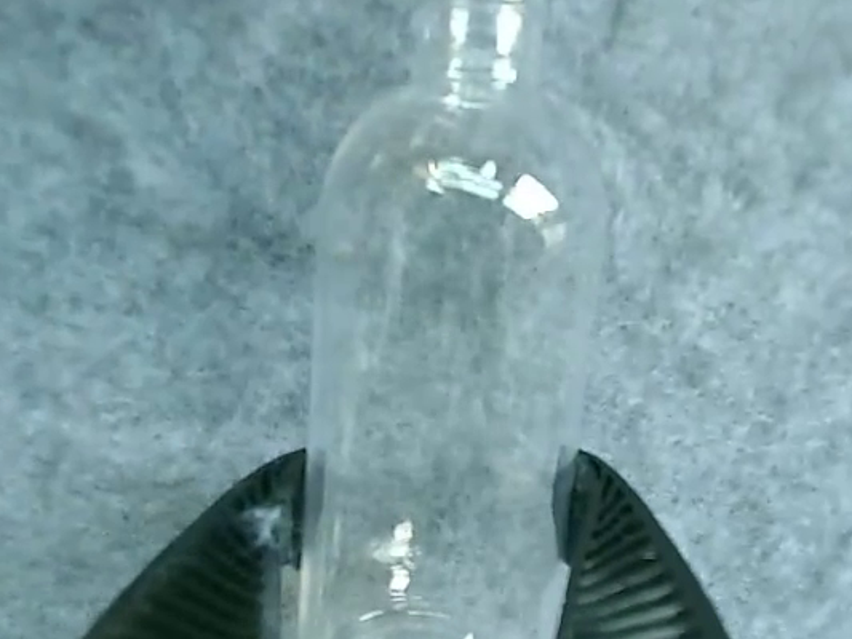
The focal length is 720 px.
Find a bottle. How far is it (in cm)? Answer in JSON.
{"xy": [461, 234], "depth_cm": 12.4}
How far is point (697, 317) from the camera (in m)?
0.136
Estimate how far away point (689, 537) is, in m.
0.149
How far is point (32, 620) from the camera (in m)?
0.133
